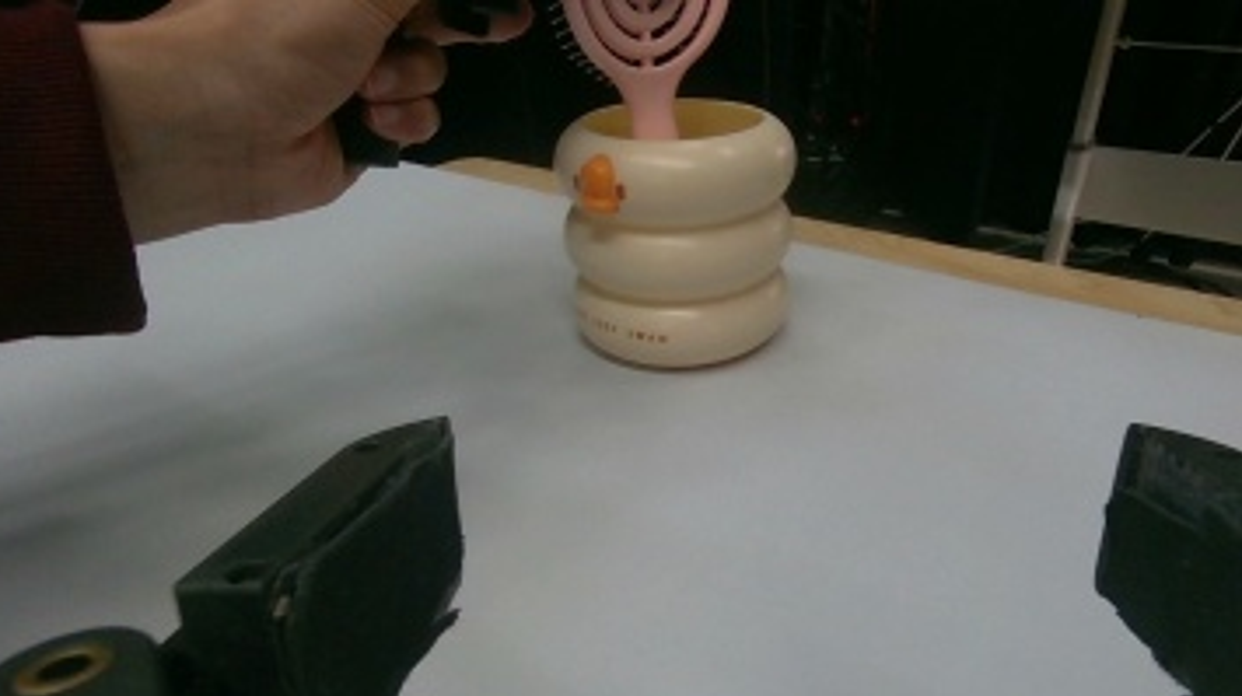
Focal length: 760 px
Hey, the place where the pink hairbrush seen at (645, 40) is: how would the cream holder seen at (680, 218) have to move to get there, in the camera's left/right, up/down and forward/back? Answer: Left by 1.3 centimeters, up by 6.4 centimeters and back by 1.3 centimeters.
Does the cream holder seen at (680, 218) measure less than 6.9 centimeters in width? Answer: No.
